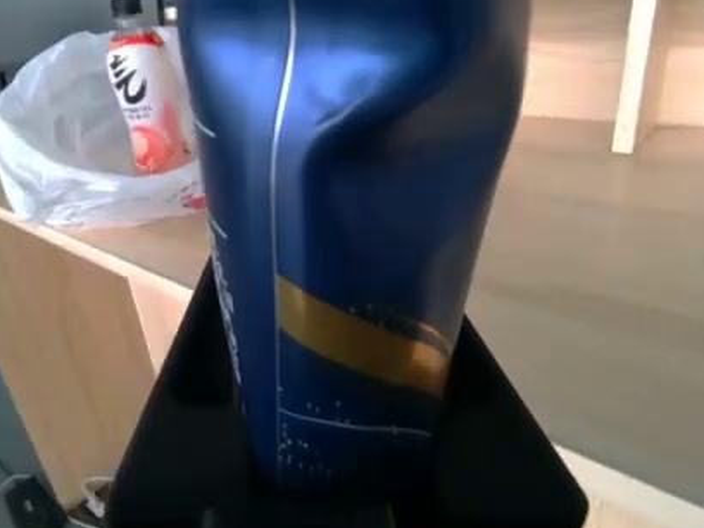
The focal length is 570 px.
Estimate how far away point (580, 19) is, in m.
0.622
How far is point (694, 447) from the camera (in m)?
0.258
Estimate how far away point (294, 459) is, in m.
0.070
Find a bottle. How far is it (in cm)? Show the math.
Position in the image: (138, 62)
Opposite edges: (115, 92), (175, 74)
Size in the image = √((175 - 115)² + (92 - 74)²) = 63 px
Real size ≈ 6.5 cm
Distance = focal length × real size / size in the image = 570 × 6.5 / 63 = 58.8 cm
